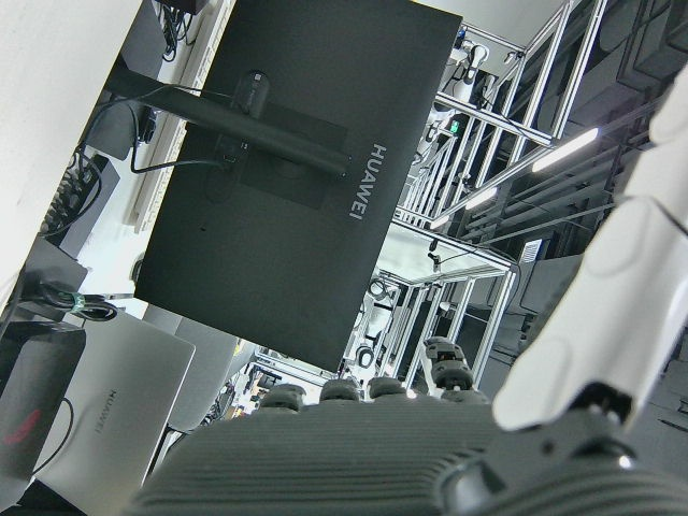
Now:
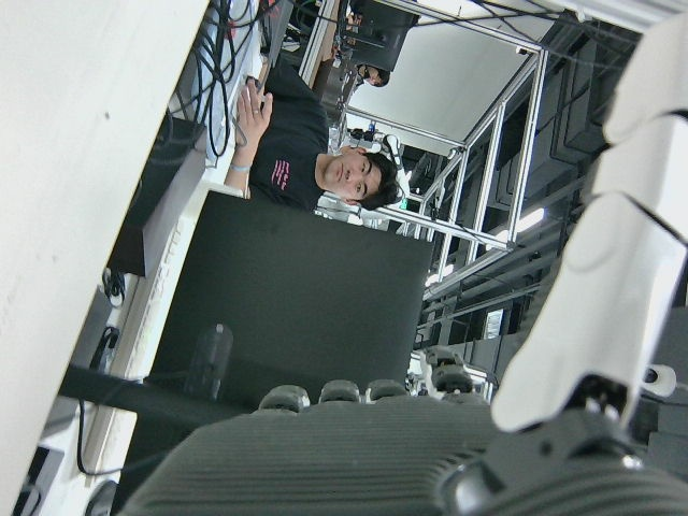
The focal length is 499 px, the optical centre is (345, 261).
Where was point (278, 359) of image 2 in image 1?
[308, 107]
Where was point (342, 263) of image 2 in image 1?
[374, 28]
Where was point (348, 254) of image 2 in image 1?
[381, 20]
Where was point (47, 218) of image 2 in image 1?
out of view
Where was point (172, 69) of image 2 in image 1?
out of view
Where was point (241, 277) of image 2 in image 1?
[281, 34]
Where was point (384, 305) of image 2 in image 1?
[408, 69]
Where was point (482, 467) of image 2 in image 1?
on the gripper
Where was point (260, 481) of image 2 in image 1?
on the gripper
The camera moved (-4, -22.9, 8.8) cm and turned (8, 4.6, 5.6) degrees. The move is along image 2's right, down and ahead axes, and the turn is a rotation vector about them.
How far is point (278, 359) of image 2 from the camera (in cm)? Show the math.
Match in image 1: (308, 107)
Lens distortion: small
Without the rotation = (308, 107) rotated by (-8, -4.6, -5.6) degrees = (258, 186)
Disparity in y = 186 − 359 = -173 px
Pixels from centre = 186 − 261 = -75 px
Depth = (focal length × move down − pixels from centre × move ahead) ÷ disparity = (499 × (-22.9) − (-75) × 8.8) ÷ (-173) = (-11427.1 − (-660)) ÷ (-173) = -10767.1 ÷ (-173) = 62.2 cm
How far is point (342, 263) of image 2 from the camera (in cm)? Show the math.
Match in image 1: (374, 28)
Lens distortion: small
Without the rotation = (374, 28) rotated by (-8, -4.6, -5.6) degrees = (315, 108)
Disparity in y = 108 − 263 = -155 px
Pixels from centre = 108 − 261 = -153 px
Depth = (focal length × move down − pixels from centre × move ahead) ÷ disparity = (499 × (-22.9) − (-153) × 8.8) ÷ (-155) = (-11427.1 − (-1346.4)) ÷ (-155) = -10080.7 ÷ (-155) = 65.0 cm
